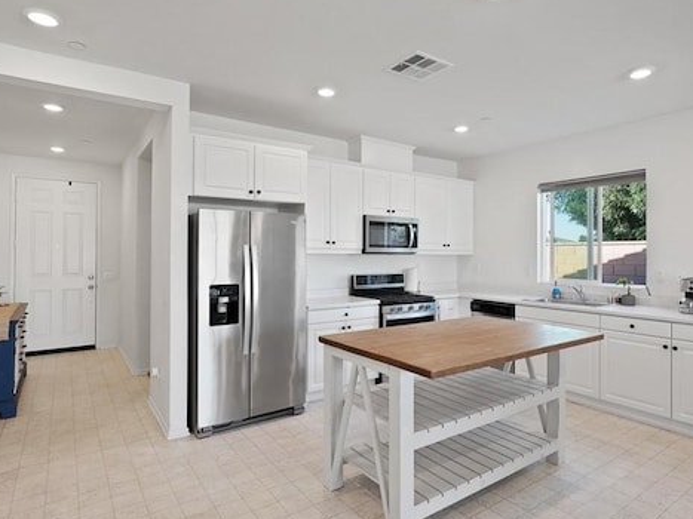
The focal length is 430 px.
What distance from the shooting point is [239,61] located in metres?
2.85

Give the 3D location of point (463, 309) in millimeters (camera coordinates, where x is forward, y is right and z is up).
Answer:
(4993, 1385, -577)

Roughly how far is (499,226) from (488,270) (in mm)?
575

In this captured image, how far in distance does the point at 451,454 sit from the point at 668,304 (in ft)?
8.74

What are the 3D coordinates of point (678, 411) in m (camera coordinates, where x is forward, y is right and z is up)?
(3.11, 2.52, -1.15)

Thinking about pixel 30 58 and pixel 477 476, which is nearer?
pixel 477 476

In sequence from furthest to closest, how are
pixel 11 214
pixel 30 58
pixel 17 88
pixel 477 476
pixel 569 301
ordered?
pixel 11 214 > pixel 569 301 > pixel 17 88 > pixel 30 58 > pixel 477 476

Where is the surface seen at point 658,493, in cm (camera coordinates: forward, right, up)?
(236, 178, -133)

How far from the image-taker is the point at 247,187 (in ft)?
11.9

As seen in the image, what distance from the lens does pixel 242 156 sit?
3.58 metres

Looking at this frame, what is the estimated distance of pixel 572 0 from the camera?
2001 mm

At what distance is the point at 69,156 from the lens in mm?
5812

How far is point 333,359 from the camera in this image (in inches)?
97.6

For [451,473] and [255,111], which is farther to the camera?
[255,111]

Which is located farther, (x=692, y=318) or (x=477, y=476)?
(x=692, y=318)

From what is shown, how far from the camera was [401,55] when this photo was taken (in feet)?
8.79

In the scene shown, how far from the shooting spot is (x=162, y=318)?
358cm

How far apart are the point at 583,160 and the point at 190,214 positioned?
3814 millimetres

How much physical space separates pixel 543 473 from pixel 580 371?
1.48 m

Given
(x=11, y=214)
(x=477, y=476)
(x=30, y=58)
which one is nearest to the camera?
(x=477, y=476)

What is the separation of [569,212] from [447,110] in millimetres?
1971

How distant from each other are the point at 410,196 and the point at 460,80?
74.6 inches

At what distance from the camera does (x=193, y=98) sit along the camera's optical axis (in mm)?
3571
